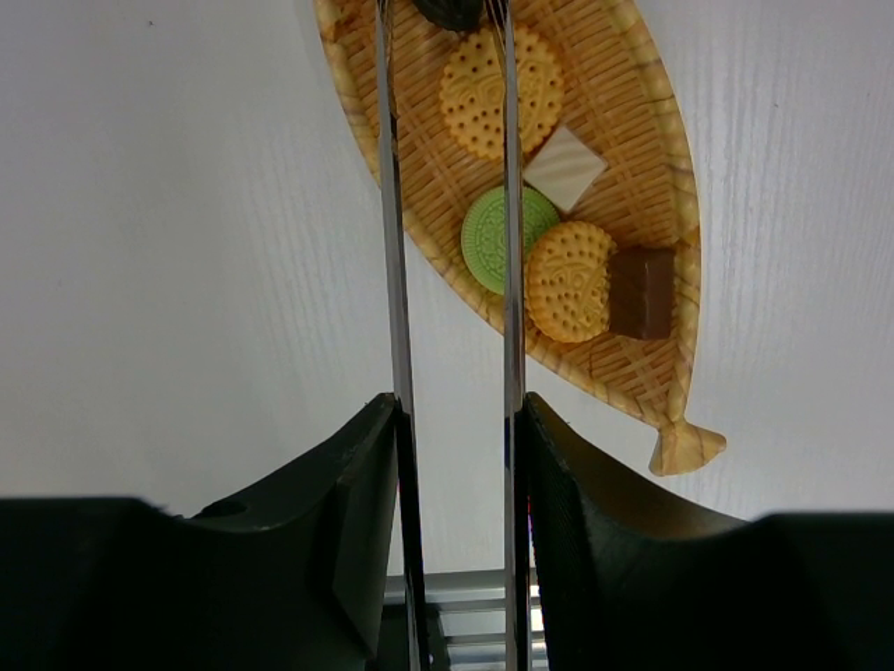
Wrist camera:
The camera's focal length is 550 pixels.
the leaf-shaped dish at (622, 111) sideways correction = 6.1cm to the right
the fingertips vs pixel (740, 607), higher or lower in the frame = higher
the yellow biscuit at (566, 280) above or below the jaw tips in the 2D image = above
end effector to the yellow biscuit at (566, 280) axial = 7.4cm
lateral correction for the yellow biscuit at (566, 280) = 4.2cm to the right
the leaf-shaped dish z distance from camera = 20.2cm
